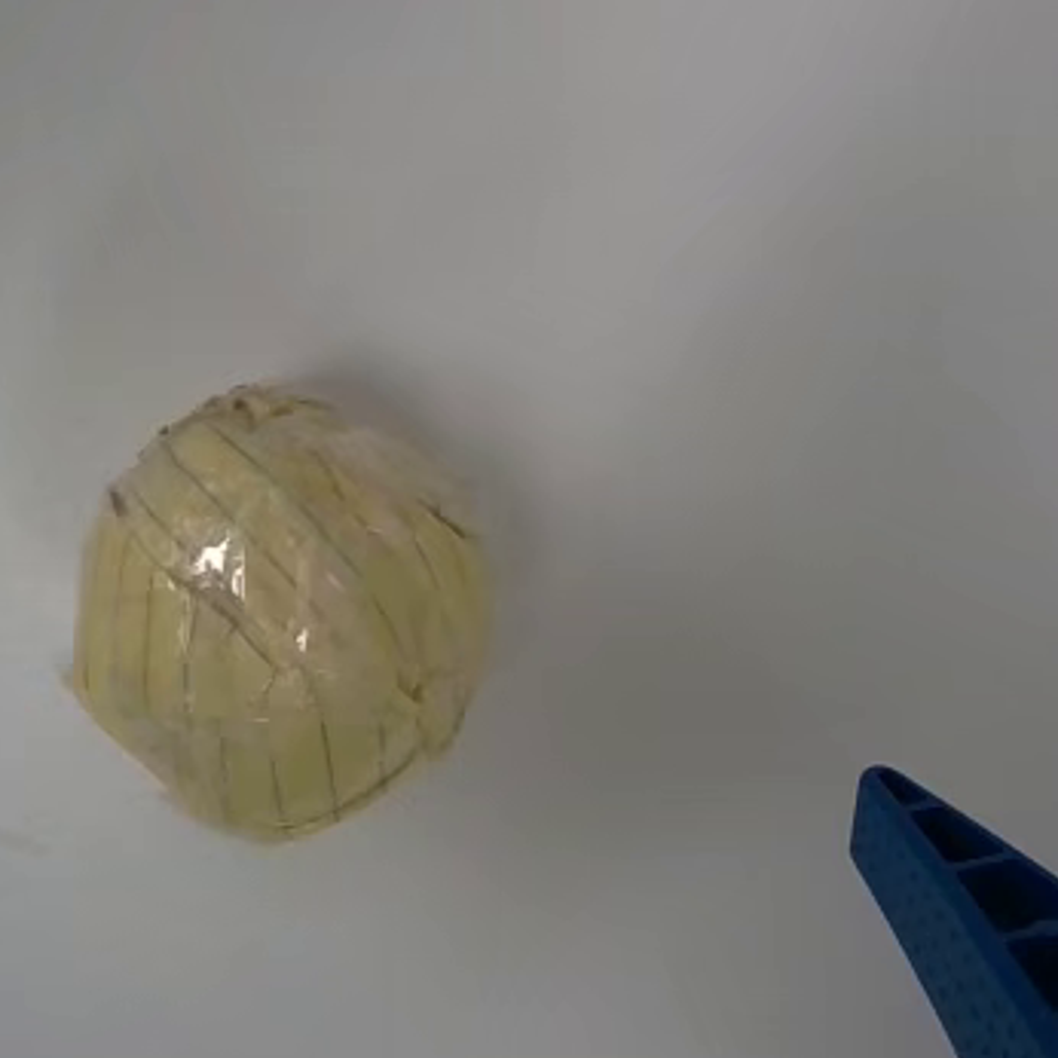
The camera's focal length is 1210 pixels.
**How wide does the trash measure (m)? Roughly is fine. Leave out the unit.**
0.06

